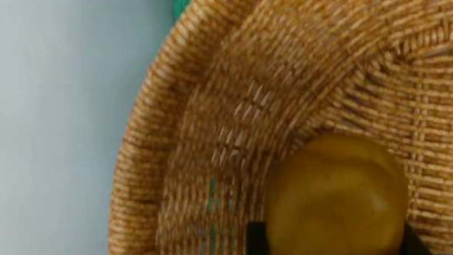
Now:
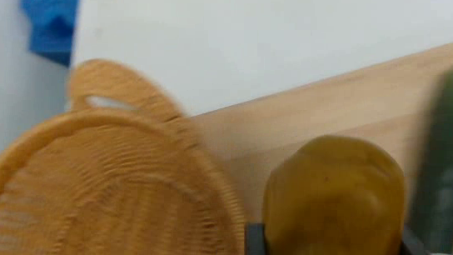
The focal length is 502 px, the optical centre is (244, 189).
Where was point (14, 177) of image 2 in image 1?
[190, 107]
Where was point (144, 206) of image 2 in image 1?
out of view
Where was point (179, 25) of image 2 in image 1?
out of view
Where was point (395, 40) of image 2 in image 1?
out of view
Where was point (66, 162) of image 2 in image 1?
[282, 47]
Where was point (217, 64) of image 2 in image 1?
out of view
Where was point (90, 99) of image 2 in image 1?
out of view
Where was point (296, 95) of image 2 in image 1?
out of view
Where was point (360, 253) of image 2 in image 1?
moved
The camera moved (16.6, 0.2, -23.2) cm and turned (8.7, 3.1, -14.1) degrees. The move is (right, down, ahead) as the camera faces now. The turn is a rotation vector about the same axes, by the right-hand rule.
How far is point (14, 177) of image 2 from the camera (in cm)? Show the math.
In image 1: (190, 107)
Lens distortion: small
Corrected for the turn = (190, 107) rotated by (-8.7, -3.1, 14.1) degrees = (176, 169)
Disparity in x = 176 - 14 = 162 px
Pixels from centre = 176 - 244 = -68 px
Depth = (focal length * move right - pixels from centre * move ahead) / disparity = (502 * 16.6 - (-68) * (-23.2)) / 162 = (8333.2 - 1577.6) / 162 = 6755.6 / 162 = 41.7 cm
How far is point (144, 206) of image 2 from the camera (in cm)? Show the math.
In image 1: out of view, so can't triangulate
Estimated depth ~ 43.8 cm
